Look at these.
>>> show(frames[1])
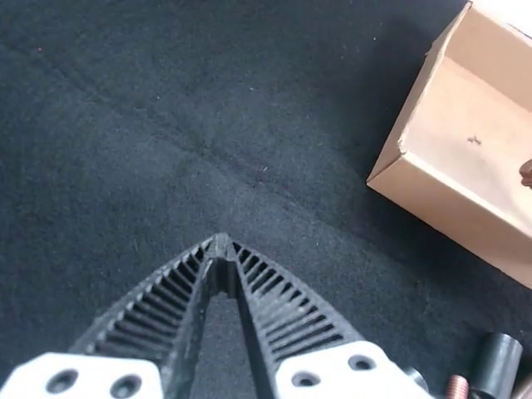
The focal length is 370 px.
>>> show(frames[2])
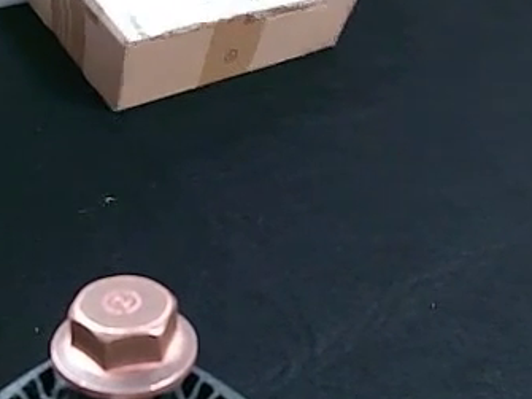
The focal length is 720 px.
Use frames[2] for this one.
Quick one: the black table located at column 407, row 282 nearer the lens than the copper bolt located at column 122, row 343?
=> no
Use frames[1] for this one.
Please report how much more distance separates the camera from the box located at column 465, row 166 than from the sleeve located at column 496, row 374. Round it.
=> From the camera, the box located at column 465, row 166 is more distant than the sleeve located at column 496, row 374 by 8 cm.
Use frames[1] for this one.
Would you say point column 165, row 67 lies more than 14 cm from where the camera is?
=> yes
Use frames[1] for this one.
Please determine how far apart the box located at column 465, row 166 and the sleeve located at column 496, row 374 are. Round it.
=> The sleeve located at column 496, row 374 lies at a distance from the box located at column 465, row 166 of about 14 cm.
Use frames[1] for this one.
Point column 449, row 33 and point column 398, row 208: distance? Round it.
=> The distance of point column 449, row 33 from point column 398, row 208 is about 14 cm.
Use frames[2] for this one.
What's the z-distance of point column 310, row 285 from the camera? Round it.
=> The distance between the lens and point column 310, row 285 is 41 cm.
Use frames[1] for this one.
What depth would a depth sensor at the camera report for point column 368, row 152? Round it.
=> From where the picture was taken, point column 368, row 152 is about 25 cm away.
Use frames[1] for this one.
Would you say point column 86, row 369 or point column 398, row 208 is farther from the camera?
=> Of point column 86, row 369 and point column 398, row 208, the one sitting further away is point column 398, row 208.
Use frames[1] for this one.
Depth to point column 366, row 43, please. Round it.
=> The camera's distance to point column 366, row 43 comes out to 31 cm.
